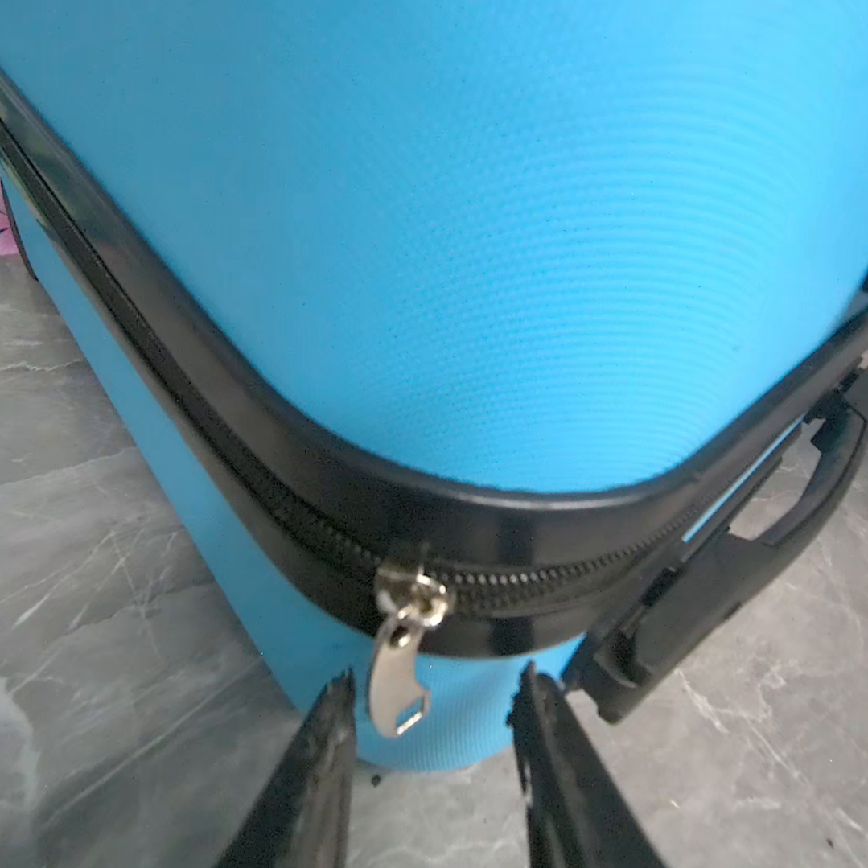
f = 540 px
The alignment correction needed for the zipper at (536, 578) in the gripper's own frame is 1.7 cm right and 2.1 cm up.
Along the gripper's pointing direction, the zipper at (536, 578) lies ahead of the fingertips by 0.7 cm.
